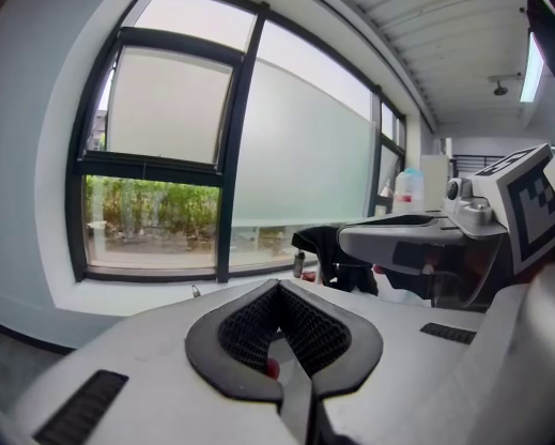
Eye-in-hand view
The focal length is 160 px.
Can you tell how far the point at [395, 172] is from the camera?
Close to 206.7 cm.

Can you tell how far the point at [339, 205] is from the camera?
Close to 155.2 cm.

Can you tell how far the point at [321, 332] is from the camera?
Close to 7.6 cm.

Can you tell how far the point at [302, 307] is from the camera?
Close to 8.9 cm.

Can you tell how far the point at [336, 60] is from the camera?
Close to 112.2 cm.

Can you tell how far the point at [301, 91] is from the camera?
Close to 106.1 cm.

